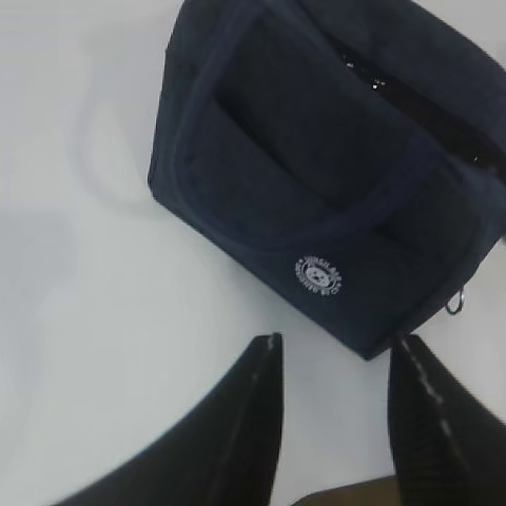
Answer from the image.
How deep is the lunch bag at pixel (343, 141) relative to the fingertips, in the gripper's pointing direction? Answer in cm. Use a full sentence.

The axial distance from the jaws to the lunch bag at pixel (343, 141) is 11.9 cm.

In the image from the wrist camera, what shift lines the gripper up on the lunch bag at pixel (343, 141)? Answer in cm. Use a full sentence.

Along its own axes, the gripper should go toward the lunch bag at pixel (343, 141) by 0.2 cm to the right and 3.5 cm up.

